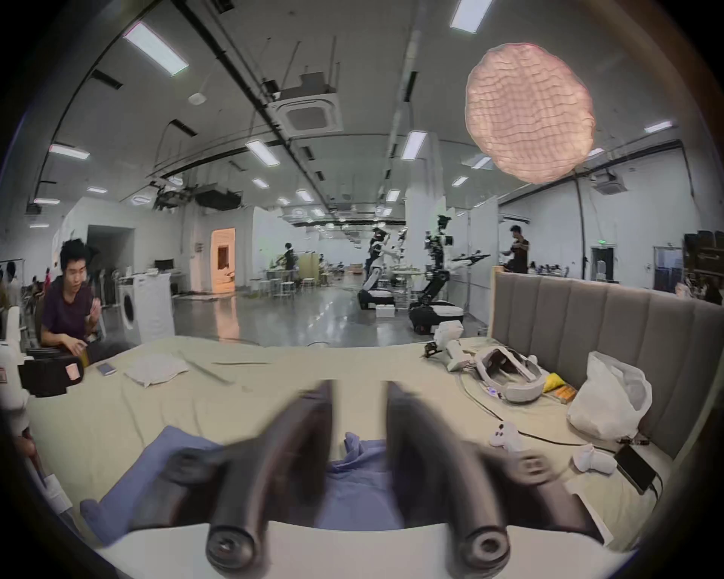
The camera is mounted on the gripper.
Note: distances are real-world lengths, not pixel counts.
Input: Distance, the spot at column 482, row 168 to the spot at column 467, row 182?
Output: distance from the spot at column 482, row 168 to the spot at column 467, row 182 is roughly 77 centimetres
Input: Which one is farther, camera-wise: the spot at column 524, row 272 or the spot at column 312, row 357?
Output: Of the spot at column 524, row 272 and the spot at column 312, row 357, the more remote from the camera is the spot at column 524, row 272.
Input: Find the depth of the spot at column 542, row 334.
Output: Looking through the camera, the spot at column 542, row 334 is about 61 centimetres away.
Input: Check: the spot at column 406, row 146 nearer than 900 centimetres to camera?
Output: yes
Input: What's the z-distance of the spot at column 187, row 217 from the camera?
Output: The depth at the spot at column 187, row 217 is 535 centimetres.
